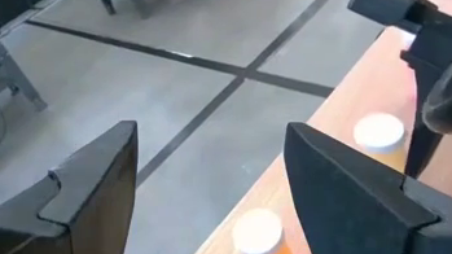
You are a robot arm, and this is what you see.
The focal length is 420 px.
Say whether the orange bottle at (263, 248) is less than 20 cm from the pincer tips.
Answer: Yes.
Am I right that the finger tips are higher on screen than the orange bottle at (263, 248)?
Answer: Yes.
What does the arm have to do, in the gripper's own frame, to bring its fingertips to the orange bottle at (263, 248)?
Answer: Right: 3.0 cm, down: 9.8 cm, forward: 6.8 cm.
